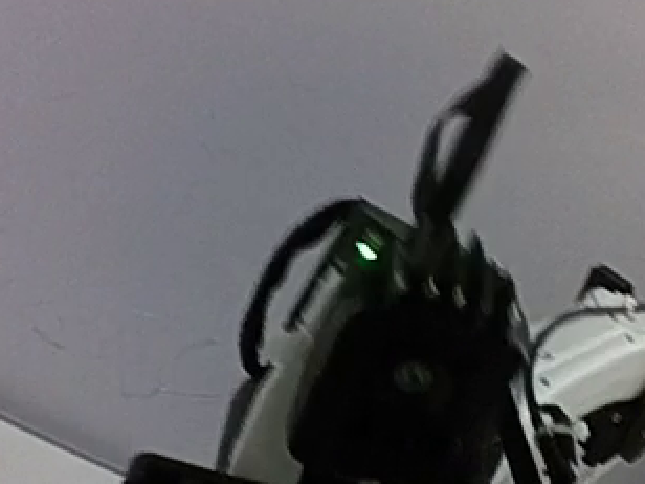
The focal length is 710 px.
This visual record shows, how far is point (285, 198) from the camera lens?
0.689 metres

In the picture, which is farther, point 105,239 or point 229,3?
point 105,239

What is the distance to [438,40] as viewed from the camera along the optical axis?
0.630 meters

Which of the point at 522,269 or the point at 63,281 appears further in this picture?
the point at 63,281

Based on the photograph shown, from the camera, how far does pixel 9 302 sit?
0.751 meters

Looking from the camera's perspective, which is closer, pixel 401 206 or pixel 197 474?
pixel 197 474

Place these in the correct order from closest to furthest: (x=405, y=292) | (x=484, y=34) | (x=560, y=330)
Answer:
1. (x=405, y=292)
2. (x=560, y=330)
3. (x=484, y=34)

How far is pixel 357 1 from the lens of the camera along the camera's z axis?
628mm

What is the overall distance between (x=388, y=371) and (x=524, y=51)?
560mm

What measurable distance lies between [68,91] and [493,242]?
447 mm

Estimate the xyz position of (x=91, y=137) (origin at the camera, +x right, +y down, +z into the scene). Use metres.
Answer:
(-0.233, -0.107, 0.689)

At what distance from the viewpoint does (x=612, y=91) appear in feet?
2.054

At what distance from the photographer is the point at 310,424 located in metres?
0.138

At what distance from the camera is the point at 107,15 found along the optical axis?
2.139 ft

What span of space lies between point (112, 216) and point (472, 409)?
629 mm

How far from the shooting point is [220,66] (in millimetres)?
657

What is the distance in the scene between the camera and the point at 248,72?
656 millimetres

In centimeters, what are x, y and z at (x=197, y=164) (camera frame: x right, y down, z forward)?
(-12.2, -7.6, 68.8)

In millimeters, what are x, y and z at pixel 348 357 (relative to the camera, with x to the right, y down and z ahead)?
(5, 21, 130)

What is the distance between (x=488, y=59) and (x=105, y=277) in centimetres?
44.3

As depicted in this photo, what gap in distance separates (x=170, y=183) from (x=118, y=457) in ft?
1.105

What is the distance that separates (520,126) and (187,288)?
0.367 meters

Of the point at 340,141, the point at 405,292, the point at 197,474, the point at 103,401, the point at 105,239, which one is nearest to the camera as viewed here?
the point at 405,292
